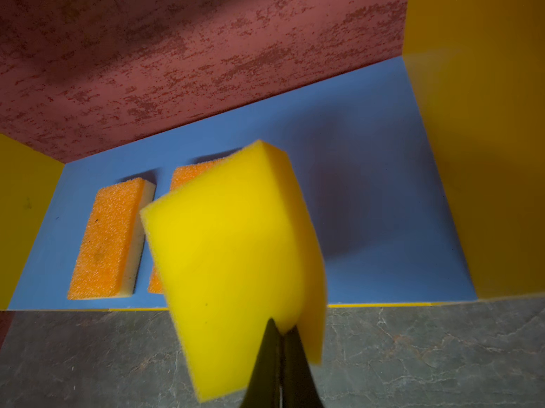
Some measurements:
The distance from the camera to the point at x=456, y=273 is 14.6 cm.
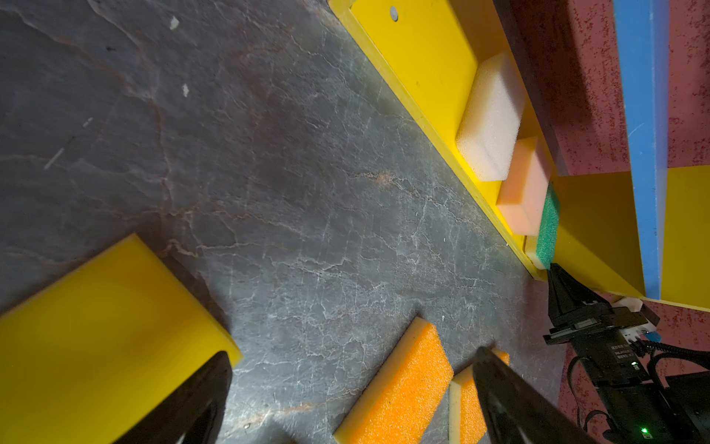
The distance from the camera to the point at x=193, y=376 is 7.9 cm.
